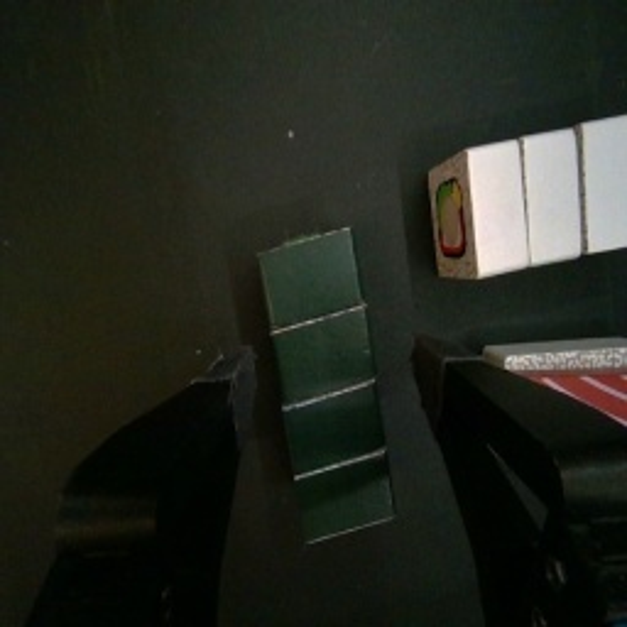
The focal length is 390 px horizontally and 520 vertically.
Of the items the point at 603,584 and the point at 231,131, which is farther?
the point at 231,131

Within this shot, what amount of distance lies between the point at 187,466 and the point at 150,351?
11.7cm

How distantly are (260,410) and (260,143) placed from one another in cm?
9.9

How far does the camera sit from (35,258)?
182 mm

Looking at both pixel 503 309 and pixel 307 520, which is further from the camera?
pixel 503 309

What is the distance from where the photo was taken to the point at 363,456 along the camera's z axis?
0.499ft

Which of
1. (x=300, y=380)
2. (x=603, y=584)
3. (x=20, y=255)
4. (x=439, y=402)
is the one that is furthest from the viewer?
(x=20, y=255)

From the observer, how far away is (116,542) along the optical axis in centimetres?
7.0

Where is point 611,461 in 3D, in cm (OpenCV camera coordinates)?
(5.6, 2.1, 7.3)

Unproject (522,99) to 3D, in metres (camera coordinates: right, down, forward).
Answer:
(0.107, -0.082, 0.197)

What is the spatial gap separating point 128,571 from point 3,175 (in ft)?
0.592

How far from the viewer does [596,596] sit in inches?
2.52

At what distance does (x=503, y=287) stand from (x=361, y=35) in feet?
0.395

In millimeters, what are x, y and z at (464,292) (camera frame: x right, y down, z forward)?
(76, -7, 197)

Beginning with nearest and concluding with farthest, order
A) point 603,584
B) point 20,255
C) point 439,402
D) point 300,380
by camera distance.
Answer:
point 603,584
point 439,402
point 300,380
point 20,255

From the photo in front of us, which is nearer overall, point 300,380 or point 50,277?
point 300,380

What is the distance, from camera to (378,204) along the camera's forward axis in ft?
0.634

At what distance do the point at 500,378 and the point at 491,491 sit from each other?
0.084 ft

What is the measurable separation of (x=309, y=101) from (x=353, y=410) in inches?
4.53

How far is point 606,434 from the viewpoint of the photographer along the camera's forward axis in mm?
78

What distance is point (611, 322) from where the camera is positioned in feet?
0.666

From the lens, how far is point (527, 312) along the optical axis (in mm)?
200

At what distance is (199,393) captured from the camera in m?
0.106
